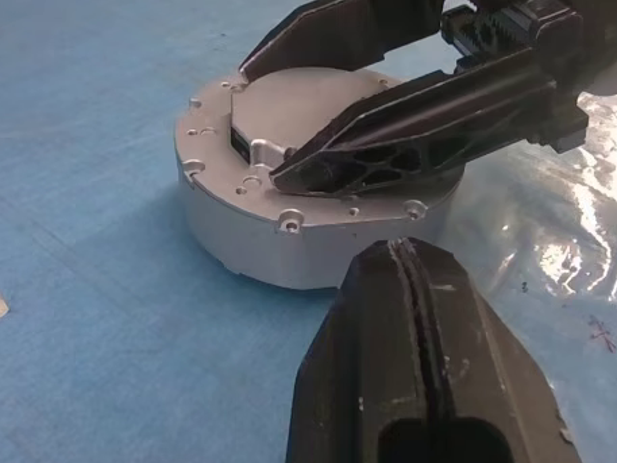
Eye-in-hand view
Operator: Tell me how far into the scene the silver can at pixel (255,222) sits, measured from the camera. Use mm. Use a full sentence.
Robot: The silver can at pixel (255,222) sits 140 mm from the camera.
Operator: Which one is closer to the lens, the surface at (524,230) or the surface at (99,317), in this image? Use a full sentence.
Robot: Measured from the camera, the closer of the surface at (524,230) and the surface at (99,317) is the surface at (99,317).
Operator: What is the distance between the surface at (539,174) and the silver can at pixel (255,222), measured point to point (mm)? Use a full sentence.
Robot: Measured in 3D, the distance from the surface at (539,174) to the silver can at pixel (255,222) is 152 mm.
